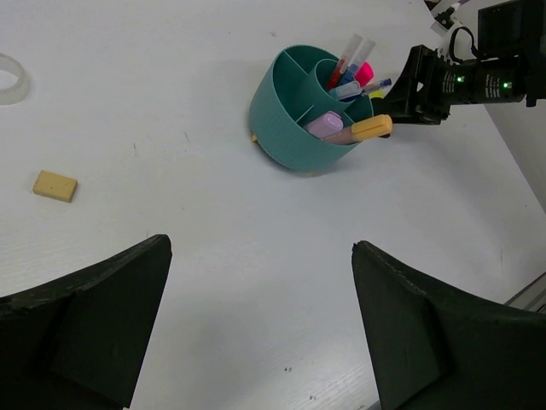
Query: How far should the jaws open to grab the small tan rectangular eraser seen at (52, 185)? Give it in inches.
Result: 0.9 in
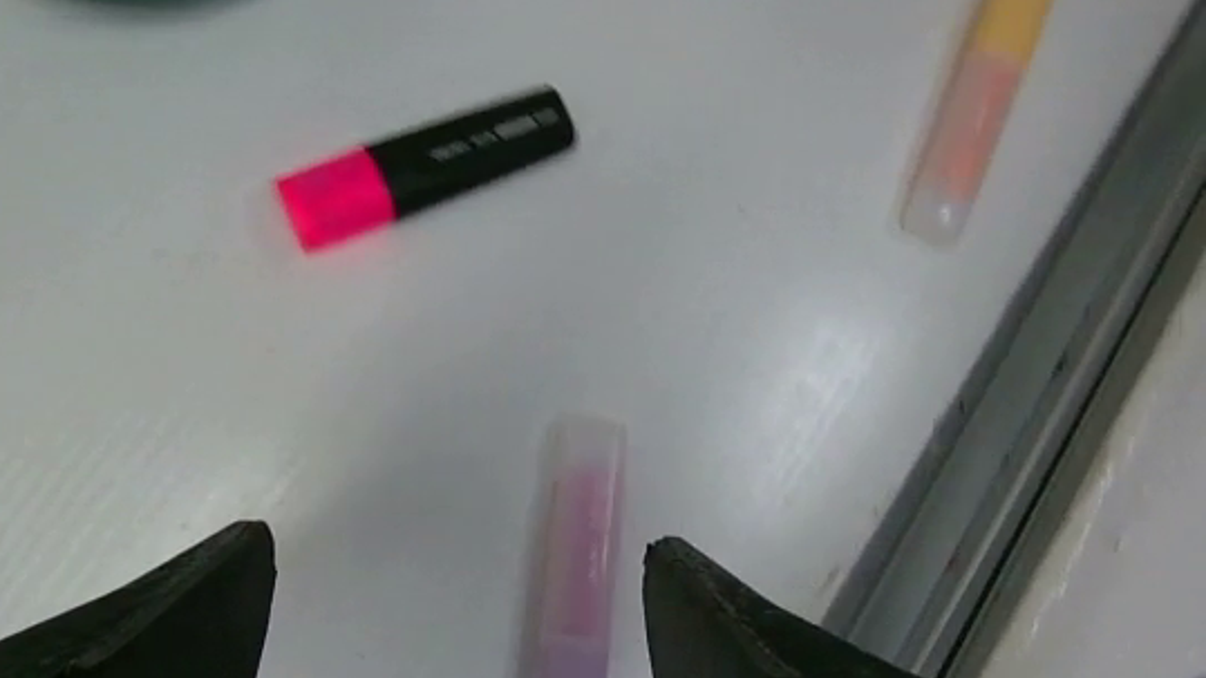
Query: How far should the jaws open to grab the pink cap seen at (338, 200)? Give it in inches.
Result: 1.3 in
